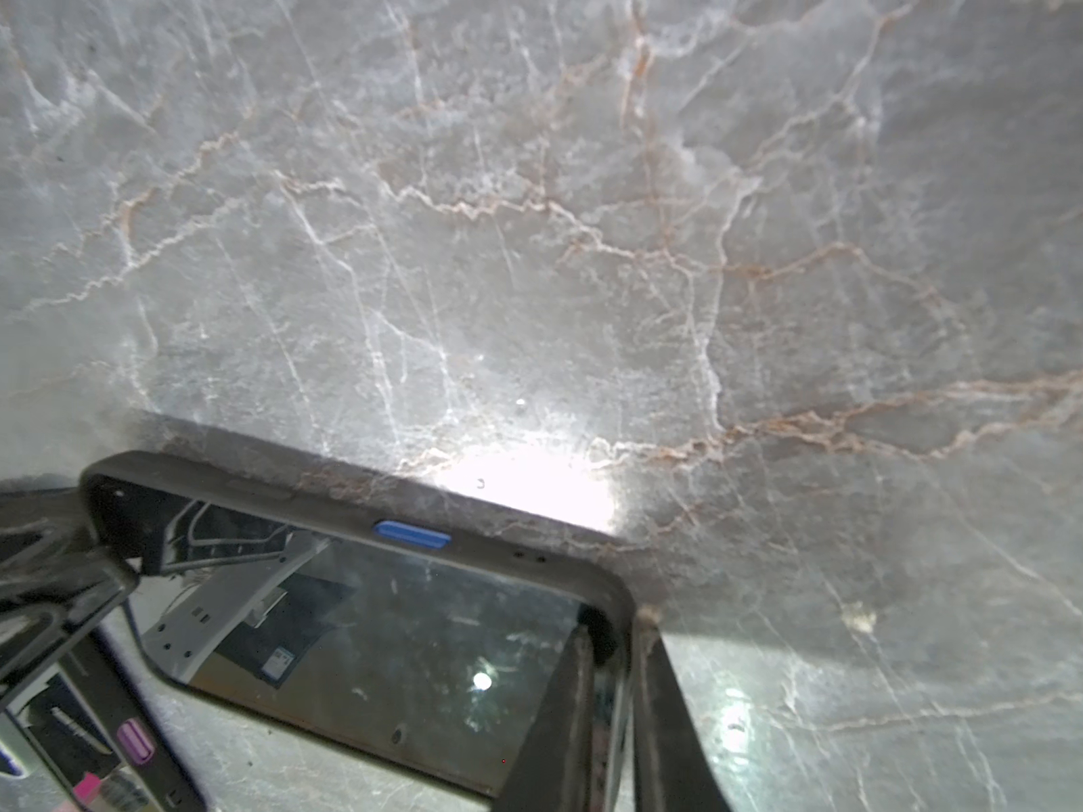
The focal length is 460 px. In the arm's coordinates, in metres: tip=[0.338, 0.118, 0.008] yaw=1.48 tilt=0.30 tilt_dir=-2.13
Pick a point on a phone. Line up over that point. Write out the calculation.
Phone: at (383, 630)
Going straight down, the gripper lands at: (605, 649)
Error right in the picture: about -0.059 m
Error up in the picture: about -0.013 m, after correcting for the viewing angle (in raw pixels, the point is above the landing spot)
Picture right, in the arm's axes = (cos(yaw), sin(yaw)) = (cos(1.48), sin(1.48)) = (0.091, 0.996)
Picture up, in the arm's axes = (-sin(yaw), cos(yaw)) = (-0.996, 0.091)
Move = error right * picture right + error up * picture up = -0.059 * (0.091, 0.996) + (-0.013) * (-0.996, 0.091) = (0.008, -0.060) m
Goal = tip + move = (0.338, 0.118) + (0.008, -0.060) = (0.346, 0.058) m
Length of the move = sqrt(0.008^2 + (-0.060)^2) = 0.061 m
Lined up already (within 0.02 m)? 0.061 >= 0.02, so no
